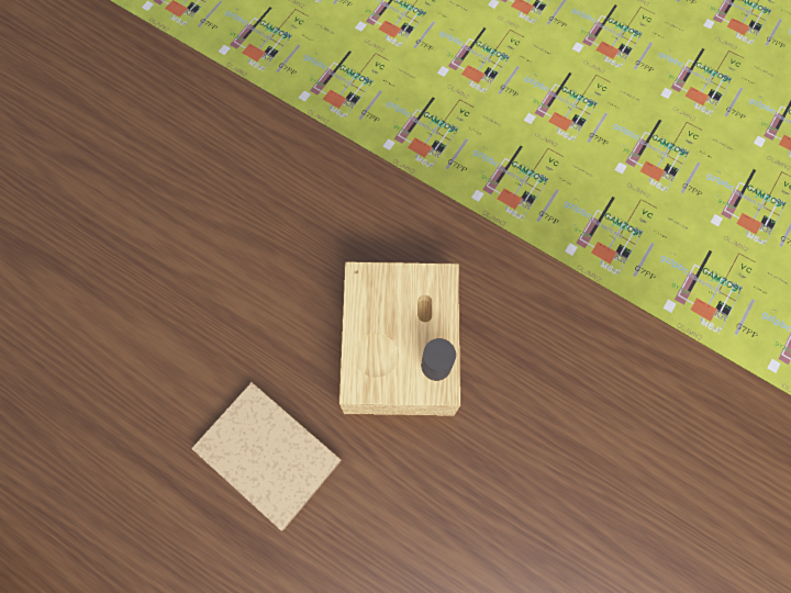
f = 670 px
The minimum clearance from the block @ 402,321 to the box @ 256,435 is 1.6 inches.
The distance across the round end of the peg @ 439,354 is 1.3 inches.
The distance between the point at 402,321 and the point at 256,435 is 8.1 inches.
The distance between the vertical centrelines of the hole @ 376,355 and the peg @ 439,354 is 2.5 inches.
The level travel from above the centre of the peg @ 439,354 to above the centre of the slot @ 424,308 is 2.5 inches.
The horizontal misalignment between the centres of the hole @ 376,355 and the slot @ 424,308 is 2.9 inches.
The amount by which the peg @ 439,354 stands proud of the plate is 2.1 inches.
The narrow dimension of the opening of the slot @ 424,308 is 0.6 inches.
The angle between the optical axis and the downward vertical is 18°.
